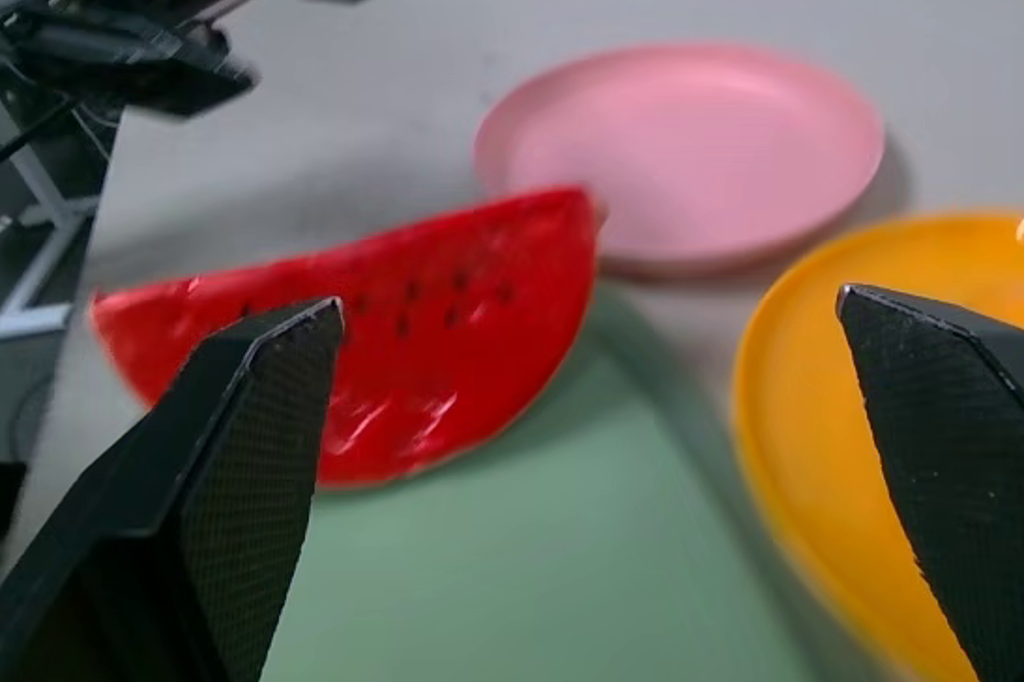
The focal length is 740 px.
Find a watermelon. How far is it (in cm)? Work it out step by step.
Location: (465, 306)
Endpoints: (339, 248), (392, 478)
Size in pixels = sqrt((392 - 339)^2 + (478 - 248)^2) = 236 px
True size ≈ 7.6 cm
Distance = focal length * true size / size in pixels = 740 * 7.6 / 236 = 23.8 cm
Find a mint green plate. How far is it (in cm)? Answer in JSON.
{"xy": [628, 574], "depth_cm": 20.9}
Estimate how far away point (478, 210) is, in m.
0.232
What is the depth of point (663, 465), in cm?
23.4
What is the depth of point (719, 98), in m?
0.411
